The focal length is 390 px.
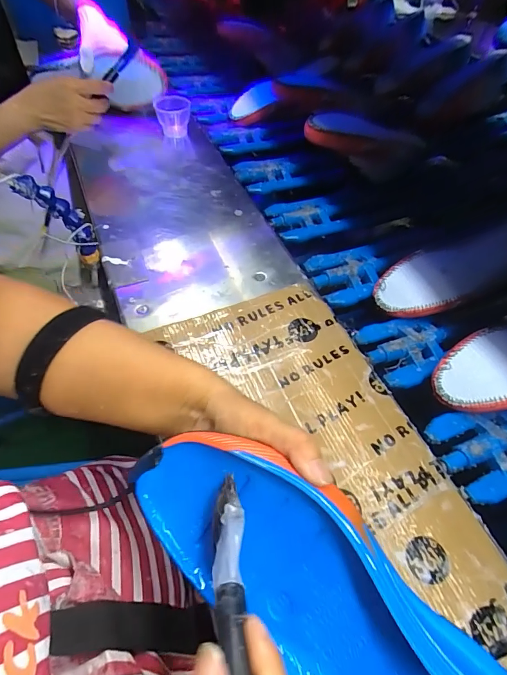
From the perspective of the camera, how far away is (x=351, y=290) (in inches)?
21.76

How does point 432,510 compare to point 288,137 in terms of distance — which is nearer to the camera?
point 432,510

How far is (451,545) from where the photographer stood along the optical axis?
1.054 ft

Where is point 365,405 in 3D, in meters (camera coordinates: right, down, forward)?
(0.115, 0.069, 0.397)

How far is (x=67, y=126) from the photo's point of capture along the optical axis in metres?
0.580

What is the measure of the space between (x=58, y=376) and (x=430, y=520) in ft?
1.053

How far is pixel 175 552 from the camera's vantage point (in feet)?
0.784

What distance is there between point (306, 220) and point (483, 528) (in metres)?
0.473

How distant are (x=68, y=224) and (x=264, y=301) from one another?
0.829ft

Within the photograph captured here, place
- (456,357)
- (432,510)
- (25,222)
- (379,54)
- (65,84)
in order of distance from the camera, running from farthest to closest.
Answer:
(379,54) → (25,222) → (65,84) → (456,357) → (432,510)

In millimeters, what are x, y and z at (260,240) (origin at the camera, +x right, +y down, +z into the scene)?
(10, -137, 550)

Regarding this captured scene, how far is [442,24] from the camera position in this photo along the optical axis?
1.388 metres

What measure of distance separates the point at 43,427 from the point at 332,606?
480mm

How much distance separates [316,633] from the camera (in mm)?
211

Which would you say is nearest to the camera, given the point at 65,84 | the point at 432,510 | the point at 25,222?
the point at 432,510

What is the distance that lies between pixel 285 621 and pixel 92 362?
20.0 centimetres

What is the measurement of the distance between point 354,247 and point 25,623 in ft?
1.899

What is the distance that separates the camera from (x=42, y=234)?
26.86 inches

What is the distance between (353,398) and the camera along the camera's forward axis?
1.314ft

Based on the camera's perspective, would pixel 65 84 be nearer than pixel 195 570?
No

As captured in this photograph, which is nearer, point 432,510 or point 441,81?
point 432,510

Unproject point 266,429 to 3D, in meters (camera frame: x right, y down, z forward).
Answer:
(0.008, 0.055, 0.230)

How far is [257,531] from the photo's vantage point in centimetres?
22.9
